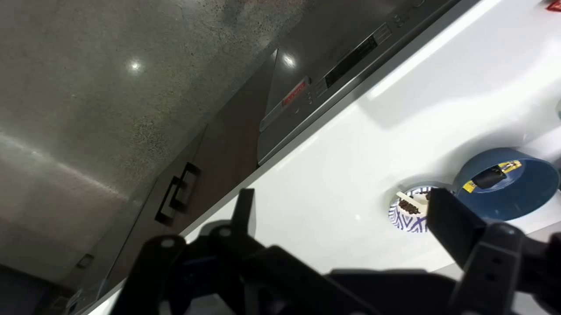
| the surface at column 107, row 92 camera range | 162.6 cm |
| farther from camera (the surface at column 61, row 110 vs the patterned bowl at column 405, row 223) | the surface at column 61, row 110 |
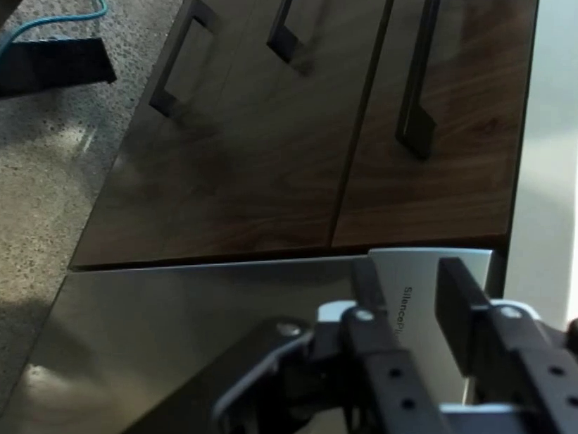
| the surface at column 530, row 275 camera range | 29.1 cm |
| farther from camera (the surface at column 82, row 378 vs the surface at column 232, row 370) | the surface at column 82, row 378 |
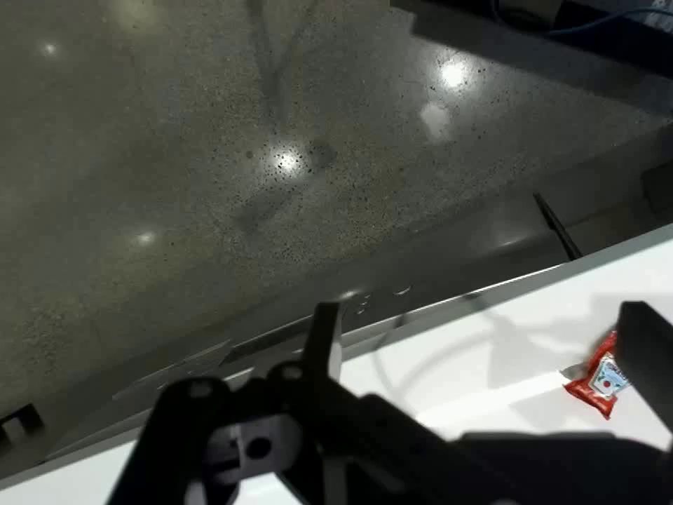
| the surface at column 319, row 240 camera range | 134.2 cm |
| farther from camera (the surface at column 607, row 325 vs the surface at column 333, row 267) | the surface at column 333, row 267 |
